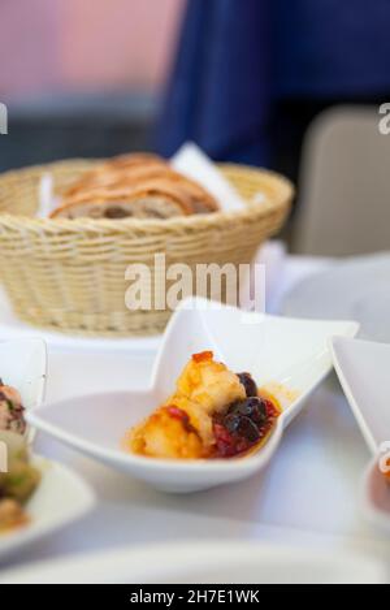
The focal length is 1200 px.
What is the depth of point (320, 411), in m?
0.673
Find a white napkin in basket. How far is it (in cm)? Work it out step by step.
Location: (206, 176)
Opposite edges: (178, 150), (241, 208)
Span in the image = √((241 − 178)² + (208 − 150)²) = 86 px
Real span ≈ 6.7 cm
Distance from the camera = focal length × real span ÷ span in the image = 1200 × 6.7 ÷ 86 = 93.5 cm
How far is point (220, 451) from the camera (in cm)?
57.7
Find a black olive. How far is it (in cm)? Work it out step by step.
Location: (250, 410)
Opposite edges: (232, 405), (265, 412)
Span in the image = √((265 − 232)² + (412 − 405)²) = 34 px
Real span ≈ 1.7 cm
Distance from the camera = focal length × real span ÷ span in the image = 1200 × 1.7 ÷ 34 = 60.0 cm
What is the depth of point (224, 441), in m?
0.579
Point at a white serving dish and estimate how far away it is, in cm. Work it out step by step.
Location: (180, 341)
Opposite edges: (70, 445), (354, 323)
Span in the image = √((354 − 70)² + (445 − 323)²) = 309 px
Real span ≈ 16.8 cm
Distance from the camera = focal length × real span ÷ span in the image = 1200 × 16.8 ÷ 309 = 65.2 cm
